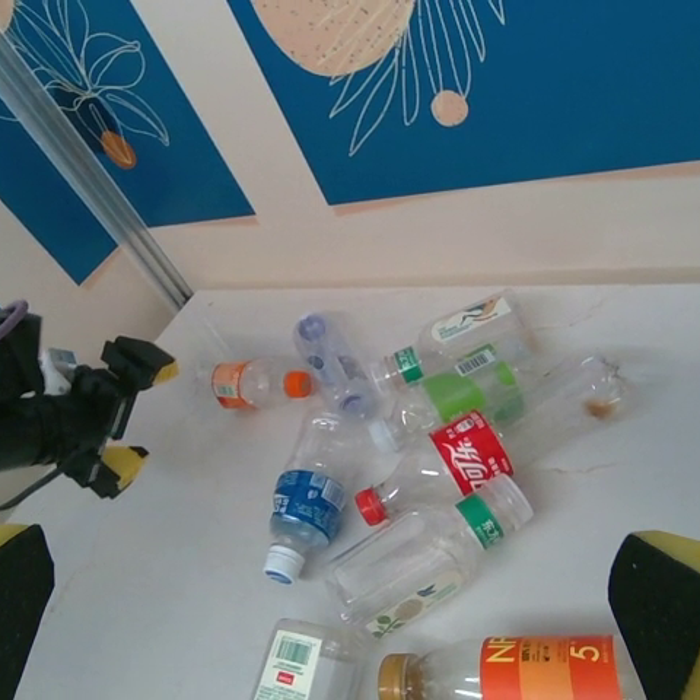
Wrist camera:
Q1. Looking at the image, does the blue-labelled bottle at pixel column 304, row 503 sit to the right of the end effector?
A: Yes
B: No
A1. B

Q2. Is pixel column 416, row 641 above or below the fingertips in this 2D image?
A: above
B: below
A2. B

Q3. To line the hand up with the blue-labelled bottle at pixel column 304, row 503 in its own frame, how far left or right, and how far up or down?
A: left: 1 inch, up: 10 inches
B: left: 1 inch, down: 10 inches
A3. B

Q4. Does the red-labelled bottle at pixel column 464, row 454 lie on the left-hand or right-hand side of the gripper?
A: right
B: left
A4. A

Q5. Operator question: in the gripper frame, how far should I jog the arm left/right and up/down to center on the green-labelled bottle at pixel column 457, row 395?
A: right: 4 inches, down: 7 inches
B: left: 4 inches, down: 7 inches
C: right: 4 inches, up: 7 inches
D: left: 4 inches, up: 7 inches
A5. A

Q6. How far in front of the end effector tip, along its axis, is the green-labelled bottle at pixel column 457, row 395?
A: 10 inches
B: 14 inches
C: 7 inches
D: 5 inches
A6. B

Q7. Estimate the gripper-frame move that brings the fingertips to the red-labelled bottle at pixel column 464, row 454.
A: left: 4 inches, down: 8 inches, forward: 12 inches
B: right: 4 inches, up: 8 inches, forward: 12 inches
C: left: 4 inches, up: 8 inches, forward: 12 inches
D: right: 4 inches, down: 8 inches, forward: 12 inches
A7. D

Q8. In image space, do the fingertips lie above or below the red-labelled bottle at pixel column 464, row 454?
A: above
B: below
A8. B

